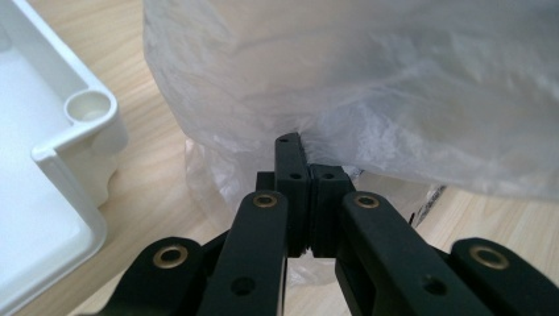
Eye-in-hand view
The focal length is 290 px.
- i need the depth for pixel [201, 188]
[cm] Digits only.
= 18.9
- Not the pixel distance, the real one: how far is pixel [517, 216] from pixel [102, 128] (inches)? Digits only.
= 11.6
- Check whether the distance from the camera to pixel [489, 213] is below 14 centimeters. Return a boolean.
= False
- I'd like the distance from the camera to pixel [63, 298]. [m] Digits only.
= 0.146
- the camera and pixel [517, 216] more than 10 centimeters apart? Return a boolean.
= True
